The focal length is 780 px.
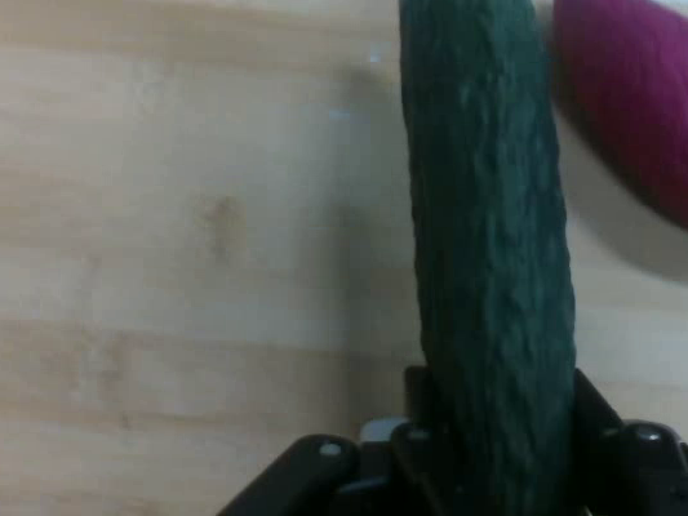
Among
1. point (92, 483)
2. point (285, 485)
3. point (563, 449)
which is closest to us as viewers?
point (285, 485)

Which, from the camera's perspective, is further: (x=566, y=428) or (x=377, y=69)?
(x=377, y=69)

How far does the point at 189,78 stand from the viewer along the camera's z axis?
0.269m

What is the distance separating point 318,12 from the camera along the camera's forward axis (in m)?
0.275

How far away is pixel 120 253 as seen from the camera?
0.251m

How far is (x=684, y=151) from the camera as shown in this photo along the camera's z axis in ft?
0.733

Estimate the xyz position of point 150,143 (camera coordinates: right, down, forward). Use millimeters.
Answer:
(-64, -38, 262)

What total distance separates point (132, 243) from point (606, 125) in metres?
0.153

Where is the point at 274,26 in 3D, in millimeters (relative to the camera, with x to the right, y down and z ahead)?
(-24, -80, 274)

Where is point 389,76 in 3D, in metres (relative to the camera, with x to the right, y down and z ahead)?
(0.016, -0.062, 0.268)

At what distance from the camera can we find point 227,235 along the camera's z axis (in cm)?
25.3

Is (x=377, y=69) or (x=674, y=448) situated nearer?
(x=674, y=448)

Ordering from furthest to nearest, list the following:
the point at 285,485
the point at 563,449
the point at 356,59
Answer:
1. the point at 356,59
2. the point at 563,449
3. the point at 285,485

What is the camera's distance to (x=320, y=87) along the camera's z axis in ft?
0.878

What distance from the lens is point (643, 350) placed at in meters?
0.241

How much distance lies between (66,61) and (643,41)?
186mm

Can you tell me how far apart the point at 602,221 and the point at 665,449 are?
0.138 m

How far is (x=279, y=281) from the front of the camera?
0.814 feet

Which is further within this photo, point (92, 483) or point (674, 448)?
point (92, 483)

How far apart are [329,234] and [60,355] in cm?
9.0

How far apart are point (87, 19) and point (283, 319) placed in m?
0.126

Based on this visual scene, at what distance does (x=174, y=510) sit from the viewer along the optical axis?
0.229 meters

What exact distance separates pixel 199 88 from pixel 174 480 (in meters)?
0.128
